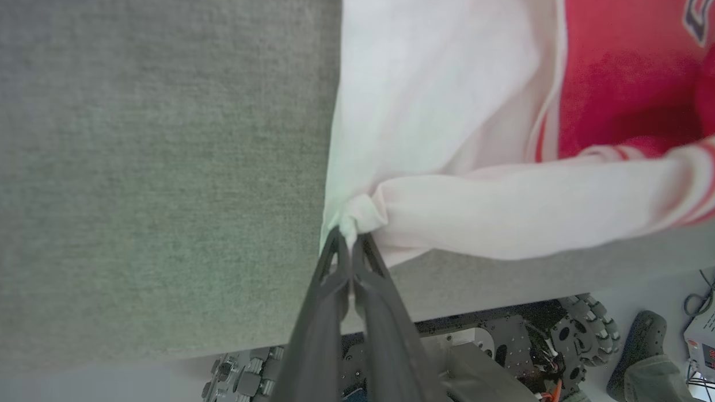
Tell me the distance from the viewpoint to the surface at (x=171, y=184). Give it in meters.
Somewhere near 0.082 meters.
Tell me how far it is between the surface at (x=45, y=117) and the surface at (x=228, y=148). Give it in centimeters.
The distance is about 4.8 centimeters.
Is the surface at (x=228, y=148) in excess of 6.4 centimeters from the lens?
Yep.
